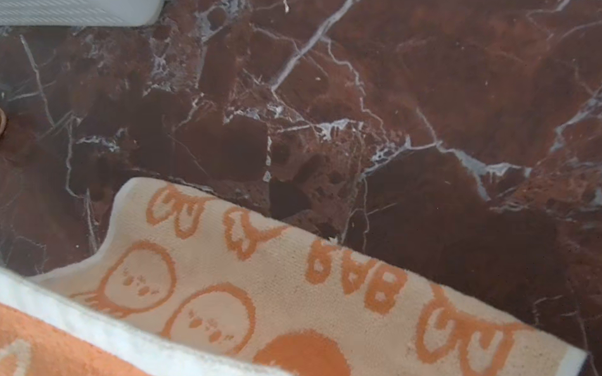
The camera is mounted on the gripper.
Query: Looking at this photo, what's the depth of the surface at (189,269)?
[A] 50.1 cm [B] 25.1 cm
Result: B
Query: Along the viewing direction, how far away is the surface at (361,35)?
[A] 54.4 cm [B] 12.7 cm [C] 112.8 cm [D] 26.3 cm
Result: D
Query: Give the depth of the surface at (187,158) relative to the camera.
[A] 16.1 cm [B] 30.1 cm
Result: B
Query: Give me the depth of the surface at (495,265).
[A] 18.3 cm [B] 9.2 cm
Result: A
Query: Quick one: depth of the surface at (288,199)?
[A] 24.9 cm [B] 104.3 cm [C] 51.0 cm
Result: A
